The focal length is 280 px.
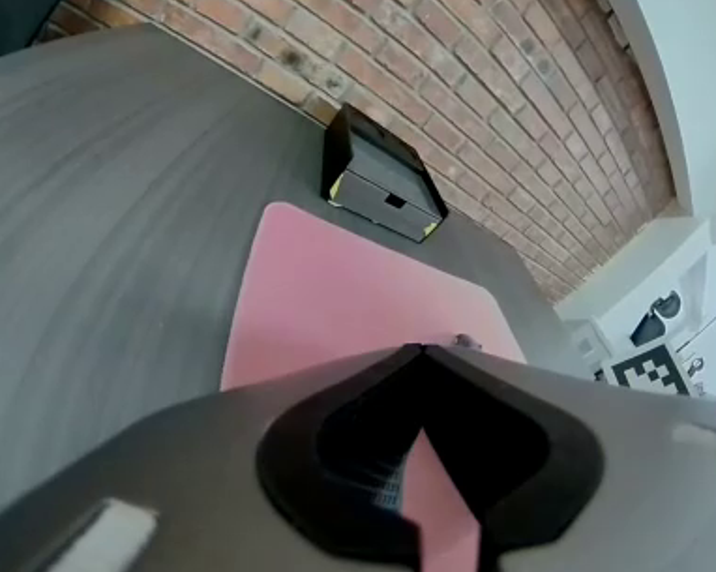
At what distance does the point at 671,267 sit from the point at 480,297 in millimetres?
1269

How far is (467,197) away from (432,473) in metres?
0.688

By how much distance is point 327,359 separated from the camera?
0.822ft

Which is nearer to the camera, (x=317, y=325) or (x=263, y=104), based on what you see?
(x=317, y=325)

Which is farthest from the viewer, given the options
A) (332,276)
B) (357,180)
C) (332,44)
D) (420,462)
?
(332,44)

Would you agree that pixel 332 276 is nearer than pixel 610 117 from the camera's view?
Yes

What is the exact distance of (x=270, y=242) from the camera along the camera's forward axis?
28.9cm

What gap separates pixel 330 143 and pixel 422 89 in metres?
0.250

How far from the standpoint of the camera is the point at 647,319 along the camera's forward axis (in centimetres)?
133.8

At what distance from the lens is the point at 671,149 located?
501 mm

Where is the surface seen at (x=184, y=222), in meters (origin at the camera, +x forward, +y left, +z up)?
(0.240, 0.157, 0.050)

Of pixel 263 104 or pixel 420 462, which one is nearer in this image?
pixel 420 462

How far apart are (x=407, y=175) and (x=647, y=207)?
1193 mm

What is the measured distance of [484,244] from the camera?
71.2 centimetres

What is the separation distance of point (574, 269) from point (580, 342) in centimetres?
33.6

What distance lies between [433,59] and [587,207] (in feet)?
2.602

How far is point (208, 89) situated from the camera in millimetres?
375

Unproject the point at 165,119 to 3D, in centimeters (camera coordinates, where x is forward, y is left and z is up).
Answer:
(28.3, 24.5, 18.4)

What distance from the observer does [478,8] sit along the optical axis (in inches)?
13.83

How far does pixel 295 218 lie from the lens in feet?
1.089

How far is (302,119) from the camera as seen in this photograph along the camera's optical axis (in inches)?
20.37

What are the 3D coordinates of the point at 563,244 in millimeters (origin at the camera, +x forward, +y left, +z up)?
(920, -800, 129)

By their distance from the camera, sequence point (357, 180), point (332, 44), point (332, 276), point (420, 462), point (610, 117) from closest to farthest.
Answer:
point (420, 462), point (332, 276), point (357, 180), point (332, 44), point (610, 117)
